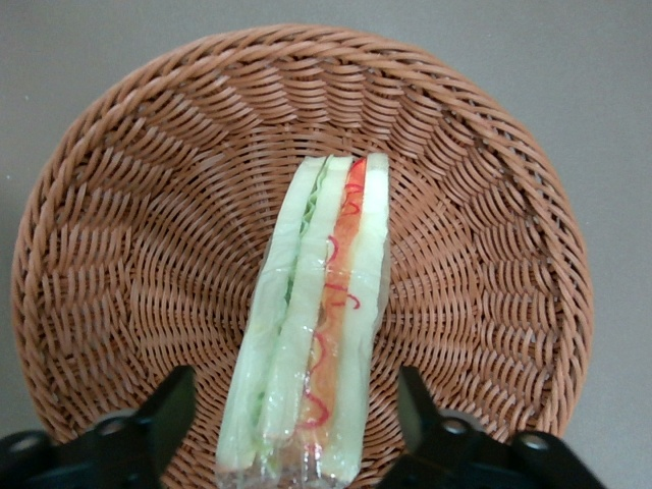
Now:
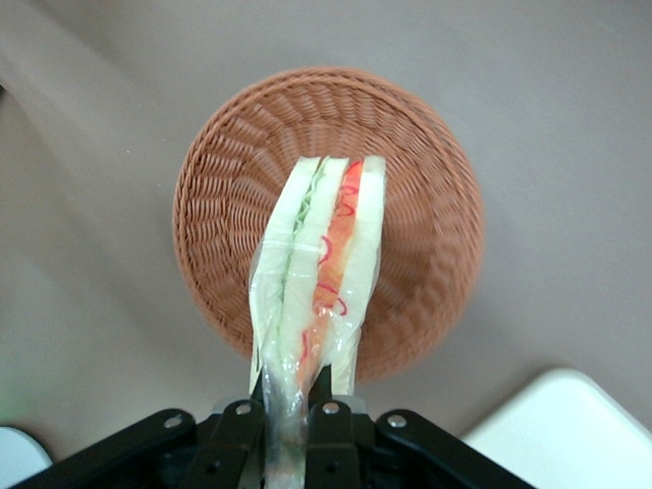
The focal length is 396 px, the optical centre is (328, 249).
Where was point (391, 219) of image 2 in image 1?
[415, 312]
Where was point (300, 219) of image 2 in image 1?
moved
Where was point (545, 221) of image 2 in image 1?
[631, 345]
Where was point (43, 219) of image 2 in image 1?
out of view
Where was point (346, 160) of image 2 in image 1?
moved
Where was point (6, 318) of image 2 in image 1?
out of view
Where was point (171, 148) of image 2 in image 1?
[41, 116]
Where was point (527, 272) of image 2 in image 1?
[589, 412]
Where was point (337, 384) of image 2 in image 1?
moved
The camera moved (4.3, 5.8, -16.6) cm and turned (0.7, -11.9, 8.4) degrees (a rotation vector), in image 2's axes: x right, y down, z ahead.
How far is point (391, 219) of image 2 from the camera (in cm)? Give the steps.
In image 1: (415, 312)
Lens distortion: small
With the camera's turn undone = (415, 312) rotated by (-0.7, 11.9, -8.4) degrees = (516, 301)
Shift in x = 516 - 391 = 125 px
Pixels from centre = 516 - 328 = 188 px
Depth = (focal length * move right - pixels from centre * move ahead) / shift = (396 * 4.3 - 188 * (-16.6)) / 125 = (1702.8 - (-3120.8)) / 125 = 4823.6 / 125 = 38.6 cm
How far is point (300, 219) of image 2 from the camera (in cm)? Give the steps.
In image 1: it moved, so can't triangulate
Depth by eye ≈ 17.1 cm
